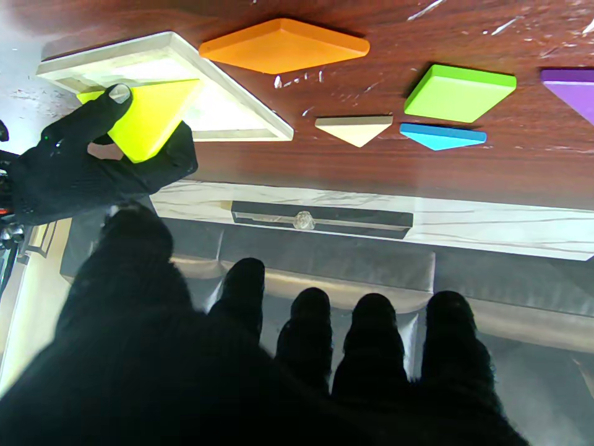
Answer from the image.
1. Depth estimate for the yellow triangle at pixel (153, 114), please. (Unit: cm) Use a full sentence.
The z-distance from the camera to the yellow triangle at pixel (153, 114) is 24.8 centimeters.
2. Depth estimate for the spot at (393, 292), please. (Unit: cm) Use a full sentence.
The z-distance from the camera to the spot at (393, 292) is 59.8 centimeters.
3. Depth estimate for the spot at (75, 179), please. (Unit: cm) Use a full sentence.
The z-distance from the camera to the spot at (75, 179) is 24.4 centimeters.
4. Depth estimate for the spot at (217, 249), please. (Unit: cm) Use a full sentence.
The z-distance from the camera to the spot at (217, 249) is 74.0 centimeters.
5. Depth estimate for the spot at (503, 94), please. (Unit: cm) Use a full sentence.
The z-distance from the camera to the spot at (503, 94) is 20.0 centimeters.
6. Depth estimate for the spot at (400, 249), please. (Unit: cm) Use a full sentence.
The z-distance from the camera to the spot at (400, 249) is 60.5 centimeters.
